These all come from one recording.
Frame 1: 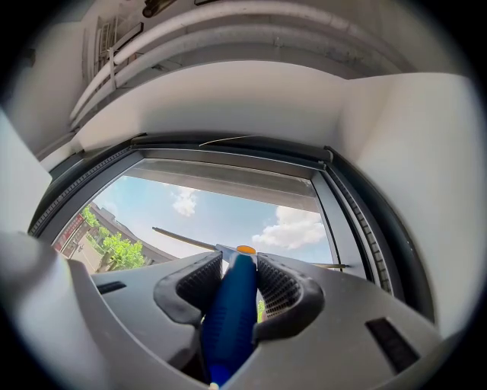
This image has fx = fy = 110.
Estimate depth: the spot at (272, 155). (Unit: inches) 11.9 inches.
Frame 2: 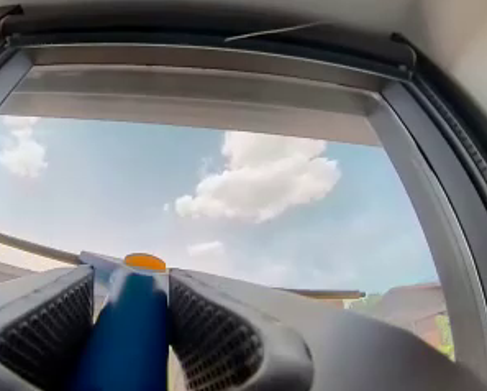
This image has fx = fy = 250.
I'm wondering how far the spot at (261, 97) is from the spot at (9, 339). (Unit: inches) 20.5 inches.
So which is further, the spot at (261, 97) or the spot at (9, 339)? The spot at (261, 97).
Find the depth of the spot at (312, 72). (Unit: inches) 18.7 inches.
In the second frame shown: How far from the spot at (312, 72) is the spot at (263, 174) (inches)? 8.9 inches.
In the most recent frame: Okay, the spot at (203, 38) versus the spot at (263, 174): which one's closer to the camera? The spot at (203, 38).
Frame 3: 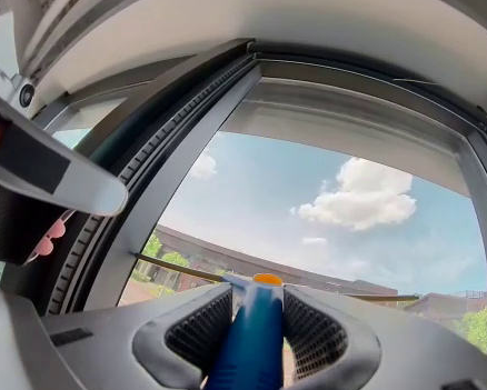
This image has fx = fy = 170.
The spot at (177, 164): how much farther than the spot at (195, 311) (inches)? 7.8 inches.
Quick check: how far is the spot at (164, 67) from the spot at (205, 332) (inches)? 35.4 inches.
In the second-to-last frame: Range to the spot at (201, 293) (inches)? 3.3 inches.
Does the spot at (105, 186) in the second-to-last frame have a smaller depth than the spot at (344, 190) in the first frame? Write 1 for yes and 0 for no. 0
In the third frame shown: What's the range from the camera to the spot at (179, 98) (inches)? 10.6 inches.
